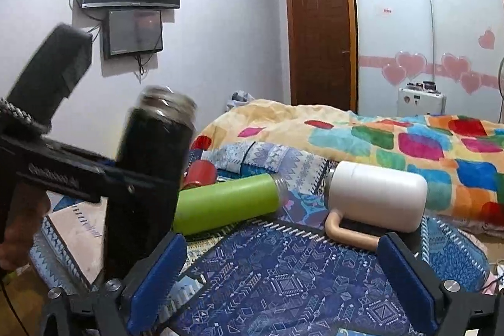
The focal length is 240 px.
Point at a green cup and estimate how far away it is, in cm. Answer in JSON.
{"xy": [226, 202], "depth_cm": 32.4}
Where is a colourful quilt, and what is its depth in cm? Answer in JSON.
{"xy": [423, 154], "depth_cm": 65.1}
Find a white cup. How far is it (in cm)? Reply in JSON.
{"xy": [376, 195], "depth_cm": 28.8}
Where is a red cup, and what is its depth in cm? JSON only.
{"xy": [201, 173], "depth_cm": 39.5}
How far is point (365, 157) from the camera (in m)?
0.623
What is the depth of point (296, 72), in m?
2.853
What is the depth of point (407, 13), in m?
1.514
